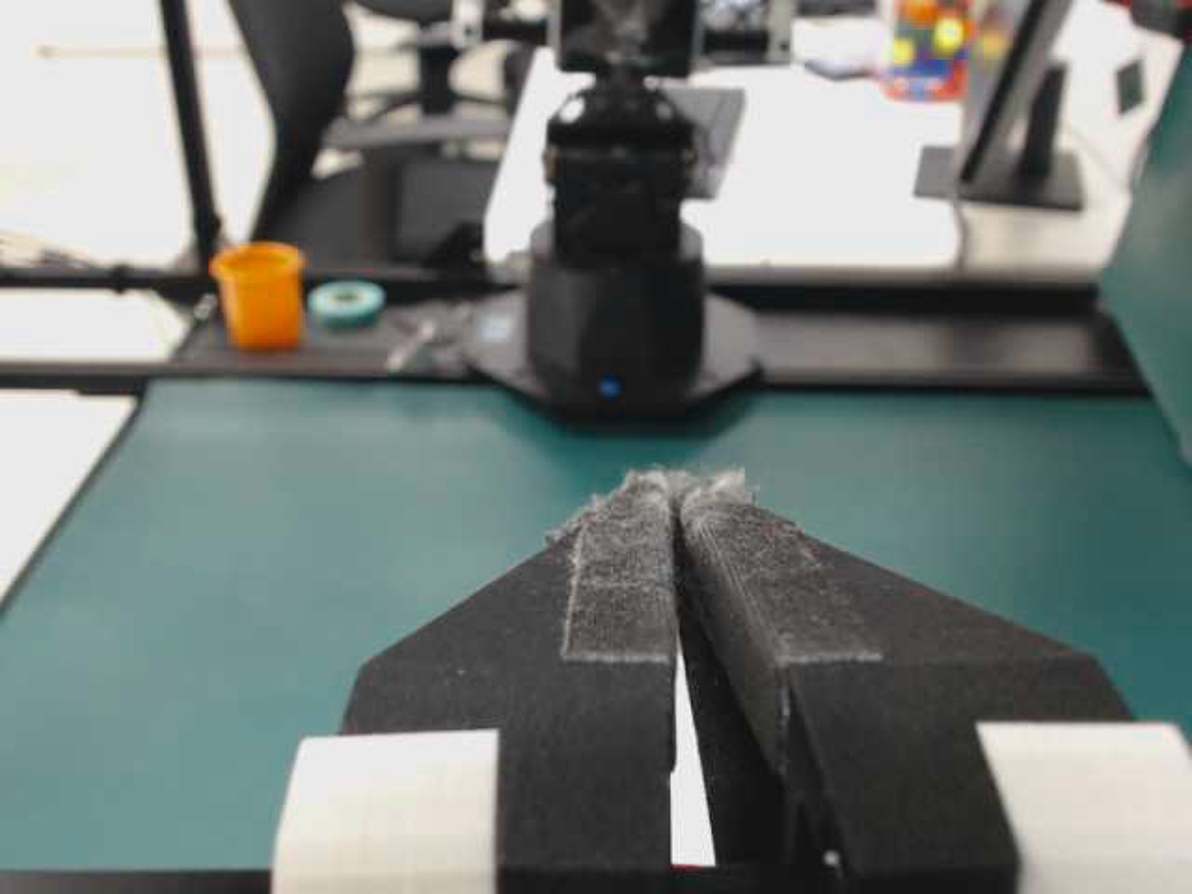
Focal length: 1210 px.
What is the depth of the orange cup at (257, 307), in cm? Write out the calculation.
Real size ≈ 8.2 cm
Edges: (257, 243), (257, 351)
Size in pixels = 351 − 243 = 108 px
Depth = focal length × real size / size in pixels = 1210 × 8.2 / 108 = 91.9 cm
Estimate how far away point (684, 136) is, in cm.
71.1
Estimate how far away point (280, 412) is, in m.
0.789
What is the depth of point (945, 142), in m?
1.340
